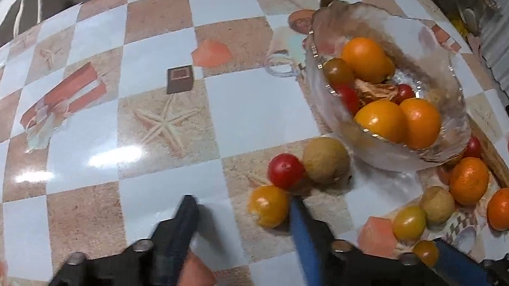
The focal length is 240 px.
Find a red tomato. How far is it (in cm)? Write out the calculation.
Location: (285, 170)
Opposite edges: (272, 158), (298, 184)
Size in pixels = √((298 − 272)² + (184 − 158)²) = 37 px
Real size ≈ 2.0 cm
Depth = focal length × real size / size in pixels = 240 × 2.0 / 37 = 13.0 cm
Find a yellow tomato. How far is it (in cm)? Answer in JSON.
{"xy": [268, 205], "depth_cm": 11.0}
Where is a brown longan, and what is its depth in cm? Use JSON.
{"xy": [325, 158], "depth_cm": 11.6}
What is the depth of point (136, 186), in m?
0.130
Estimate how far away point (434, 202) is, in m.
0.109
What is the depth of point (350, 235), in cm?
12.0
